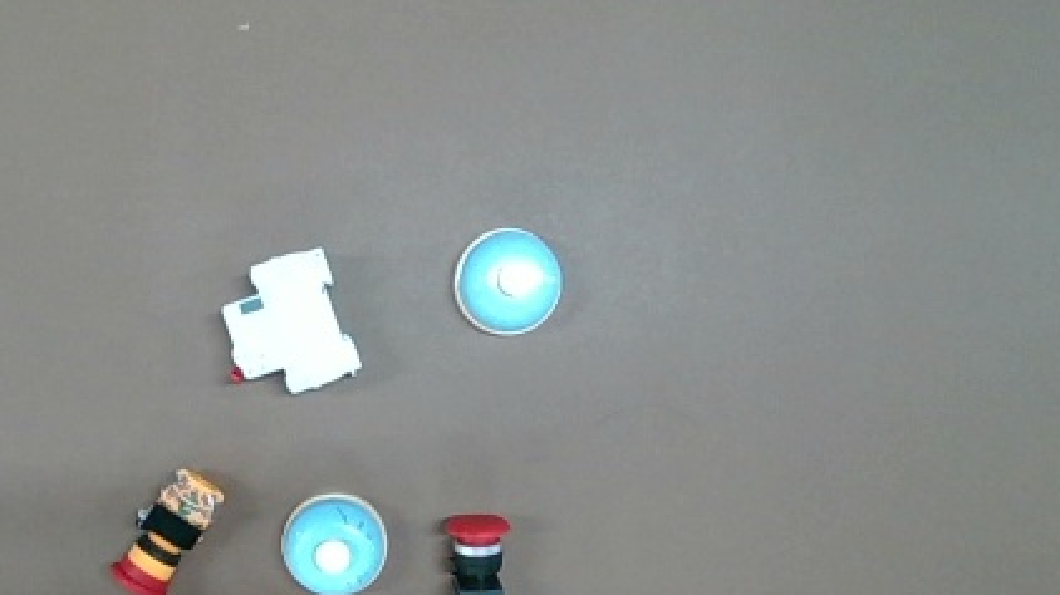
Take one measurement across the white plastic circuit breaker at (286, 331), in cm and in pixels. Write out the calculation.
True span ≈ 7.6 cm
Opposite edges: (264, 263), (306, 389)
Span in the image = √((306 - 264)² + (389 - 263)²) = 133 px
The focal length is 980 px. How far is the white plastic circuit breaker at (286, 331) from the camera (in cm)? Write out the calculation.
Depth = focal length × true span / span in the image = 980 × 7.6 / 133 = 56.0 cm
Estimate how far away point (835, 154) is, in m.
0.59
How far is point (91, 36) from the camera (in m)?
0.58
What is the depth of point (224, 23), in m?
0.58
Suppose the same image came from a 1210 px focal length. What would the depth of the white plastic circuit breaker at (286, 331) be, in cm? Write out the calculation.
Depth = focal length × true span / span in the image = 1210 × 7.6 / 133 = 69.1 cm
